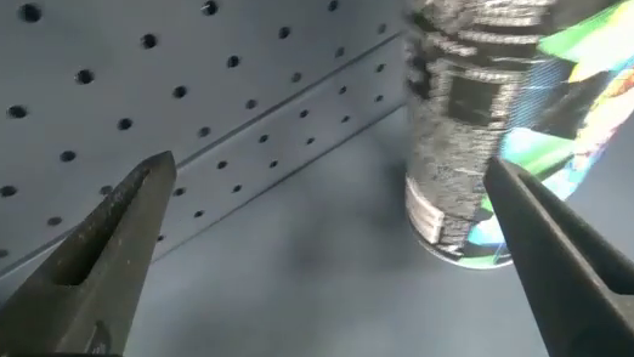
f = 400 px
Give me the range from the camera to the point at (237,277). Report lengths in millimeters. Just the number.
211

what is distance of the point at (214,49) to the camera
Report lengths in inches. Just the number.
6.1

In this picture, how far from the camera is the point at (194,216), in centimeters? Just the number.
21.6

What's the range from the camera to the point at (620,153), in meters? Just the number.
0.223

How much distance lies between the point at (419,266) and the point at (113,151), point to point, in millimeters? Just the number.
153

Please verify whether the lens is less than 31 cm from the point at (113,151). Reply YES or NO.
YES

